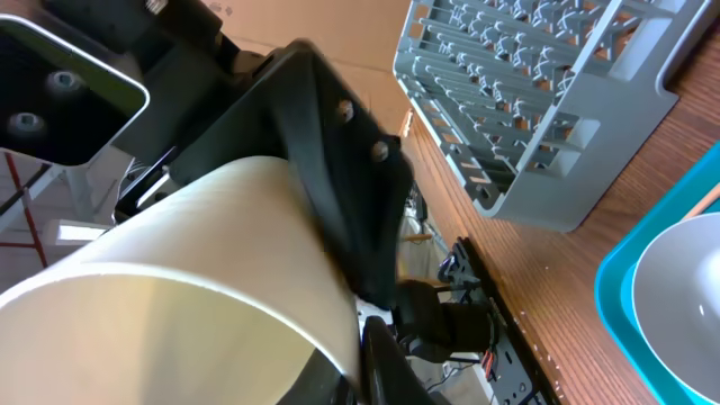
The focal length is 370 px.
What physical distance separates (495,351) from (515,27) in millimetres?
420

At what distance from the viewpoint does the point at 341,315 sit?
0.079 meters

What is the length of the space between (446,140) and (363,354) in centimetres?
45.7

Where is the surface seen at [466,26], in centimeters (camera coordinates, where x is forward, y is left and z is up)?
(59.1, -17.8, 28.4)

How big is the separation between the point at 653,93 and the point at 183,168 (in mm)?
363

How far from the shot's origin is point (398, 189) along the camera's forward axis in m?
0.120

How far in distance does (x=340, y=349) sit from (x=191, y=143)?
0.091 meters

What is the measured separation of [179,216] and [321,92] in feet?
0.164

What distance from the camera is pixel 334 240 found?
96 millimetres

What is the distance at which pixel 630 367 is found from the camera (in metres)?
0.320

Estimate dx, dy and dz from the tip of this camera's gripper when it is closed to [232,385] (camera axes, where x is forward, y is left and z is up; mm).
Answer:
(14, 37, -21)

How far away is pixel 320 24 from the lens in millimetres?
747

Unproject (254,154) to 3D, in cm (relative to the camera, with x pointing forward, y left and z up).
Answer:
(13.0, 3.6, 1.6)

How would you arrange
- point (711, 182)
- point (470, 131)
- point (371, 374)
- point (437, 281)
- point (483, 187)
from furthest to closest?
point (437, 281)
point (470, 131)
point (483, 187)
point (711, 182)
point (371, 374)

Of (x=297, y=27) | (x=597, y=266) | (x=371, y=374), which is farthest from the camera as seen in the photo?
(x=297, y=27)

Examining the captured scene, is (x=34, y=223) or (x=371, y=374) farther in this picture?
(x=34, y=223)

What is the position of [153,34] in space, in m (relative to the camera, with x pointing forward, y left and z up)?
(0.111, 0.062, 0.051)

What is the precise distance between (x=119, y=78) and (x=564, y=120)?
0.326m

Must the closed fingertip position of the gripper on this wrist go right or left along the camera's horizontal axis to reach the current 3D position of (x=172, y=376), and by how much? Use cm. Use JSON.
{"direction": "left", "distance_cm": 5.3}

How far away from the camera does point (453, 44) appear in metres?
0.591

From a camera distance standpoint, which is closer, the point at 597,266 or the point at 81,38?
the point at 81,38

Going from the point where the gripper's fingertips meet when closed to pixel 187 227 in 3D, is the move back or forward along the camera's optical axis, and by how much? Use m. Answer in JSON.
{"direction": "back", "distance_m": 0.024}

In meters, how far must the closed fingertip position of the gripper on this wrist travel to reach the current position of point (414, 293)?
0.352

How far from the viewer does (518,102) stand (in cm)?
46.3

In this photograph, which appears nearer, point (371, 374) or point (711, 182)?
point (371, 374)

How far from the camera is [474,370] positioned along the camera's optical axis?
0.488 m

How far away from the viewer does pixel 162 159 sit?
0.141 metres
